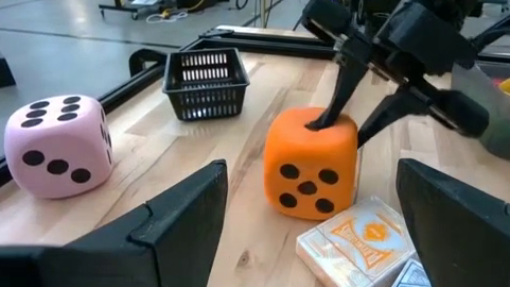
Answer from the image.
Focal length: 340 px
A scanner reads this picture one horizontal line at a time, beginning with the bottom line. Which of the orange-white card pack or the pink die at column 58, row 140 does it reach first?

the orange-white card pack

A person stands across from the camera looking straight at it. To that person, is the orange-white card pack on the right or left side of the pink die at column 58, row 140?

left

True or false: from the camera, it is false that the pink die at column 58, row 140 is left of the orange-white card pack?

false

